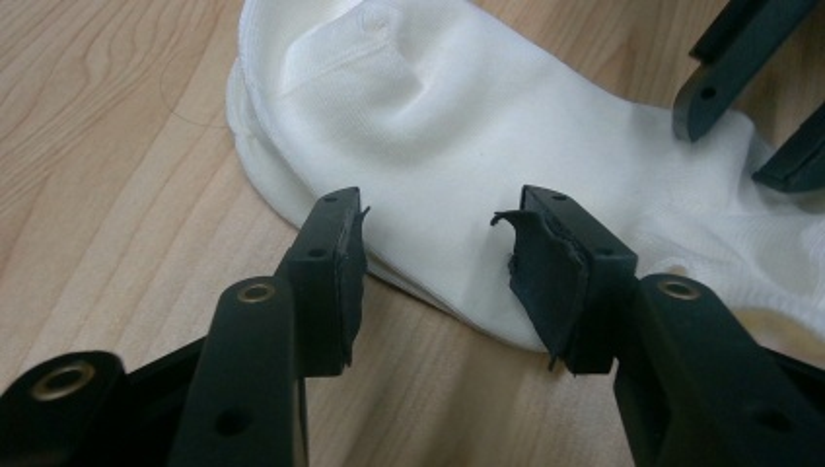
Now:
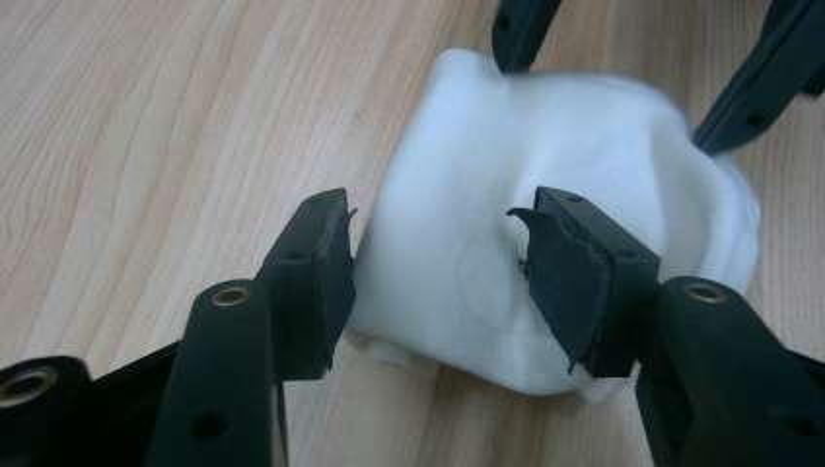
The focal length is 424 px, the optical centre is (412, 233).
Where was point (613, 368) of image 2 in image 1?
on the gripper
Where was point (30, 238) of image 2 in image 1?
[155, 57]
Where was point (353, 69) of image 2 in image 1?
out of view
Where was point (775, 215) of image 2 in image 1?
out of view
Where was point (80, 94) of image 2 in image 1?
out of view
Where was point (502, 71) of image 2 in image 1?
moved
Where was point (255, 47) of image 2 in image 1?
out of view
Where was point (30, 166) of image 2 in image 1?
out of view
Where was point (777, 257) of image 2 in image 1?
out of view
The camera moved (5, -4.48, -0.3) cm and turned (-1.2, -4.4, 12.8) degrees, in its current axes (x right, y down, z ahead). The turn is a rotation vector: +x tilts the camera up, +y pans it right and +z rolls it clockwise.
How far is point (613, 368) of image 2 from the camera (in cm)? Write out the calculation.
Same point in image 1: it moves with the camera, so can't triangulate
Estimated depth: about 7.3 cm
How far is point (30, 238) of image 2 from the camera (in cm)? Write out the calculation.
Same point in image 1: (155, 57)
Lens distortion: small
Without the rotation = (155, 57) rotated by (1.2, 4.4, -12.8) degrees = (164, 110)
Disparity in x = 164 - 30 = 134 px
Pixels from centre = 164 - 412 = -248 px
Depth = (focal length * move right - pixels from centre * move ahead) / disparity = (424 * 5 - (-248) * (-0.3)) / 134 = (2120 - 74.4) / 134 = 2045.6 / 134 = 15.3 cm
